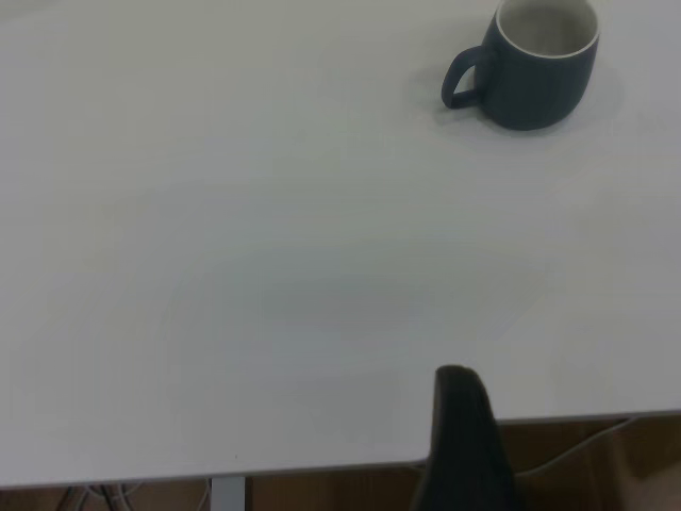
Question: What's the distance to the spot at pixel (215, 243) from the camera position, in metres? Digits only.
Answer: 0.520

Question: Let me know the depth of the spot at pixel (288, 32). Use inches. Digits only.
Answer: 24.1

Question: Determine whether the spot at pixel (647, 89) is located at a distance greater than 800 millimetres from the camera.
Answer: No

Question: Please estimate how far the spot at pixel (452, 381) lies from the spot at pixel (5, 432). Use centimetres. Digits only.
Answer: 44.0

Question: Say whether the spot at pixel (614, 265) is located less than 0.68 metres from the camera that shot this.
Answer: Yes

